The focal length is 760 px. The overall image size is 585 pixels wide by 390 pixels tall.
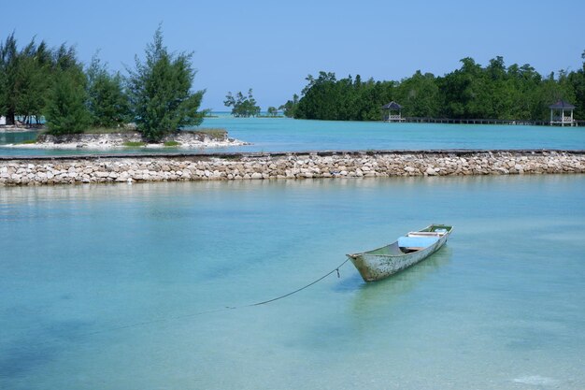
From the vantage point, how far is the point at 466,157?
1155 inches

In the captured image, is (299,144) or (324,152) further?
(299,144)

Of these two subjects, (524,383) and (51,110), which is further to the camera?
(51,110)

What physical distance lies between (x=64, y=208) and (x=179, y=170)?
656 cm

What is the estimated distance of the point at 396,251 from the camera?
42.9 feet

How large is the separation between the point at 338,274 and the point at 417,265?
2.20 m

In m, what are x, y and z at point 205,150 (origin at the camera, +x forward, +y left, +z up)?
(40.81, 4.71, 2.42)

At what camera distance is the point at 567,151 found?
30859 millimetres

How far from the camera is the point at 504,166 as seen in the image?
96.9 feet

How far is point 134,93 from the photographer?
4372 centimetres

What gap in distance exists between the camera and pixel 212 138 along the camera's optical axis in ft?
148

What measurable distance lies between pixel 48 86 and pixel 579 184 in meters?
47.8

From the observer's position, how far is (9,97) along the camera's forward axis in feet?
210

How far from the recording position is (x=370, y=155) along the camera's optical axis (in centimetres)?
2850

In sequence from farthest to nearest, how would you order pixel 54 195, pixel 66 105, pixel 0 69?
1. pixel 0 69
2. pixel 66 105
3. pixel 54 195

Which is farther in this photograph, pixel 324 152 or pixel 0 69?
pixel 0 69

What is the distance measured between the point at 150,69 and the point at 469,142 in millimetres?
21836

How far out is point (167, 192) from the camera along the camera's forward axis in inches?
927

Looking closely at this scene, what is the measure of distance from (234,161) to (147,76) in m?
18.7

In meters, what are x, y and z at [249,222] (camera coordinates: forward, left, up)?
(17.98, 1.01, -0.64)

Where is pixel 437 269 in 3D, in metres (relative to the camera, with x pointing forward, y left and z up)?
(13.12, -2.52, -1.30)

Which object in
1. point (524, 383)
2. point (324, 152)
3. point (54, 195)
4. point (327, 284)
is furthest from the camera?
point (324, 152)

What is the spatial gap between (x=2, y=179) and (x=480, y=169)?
1725cm
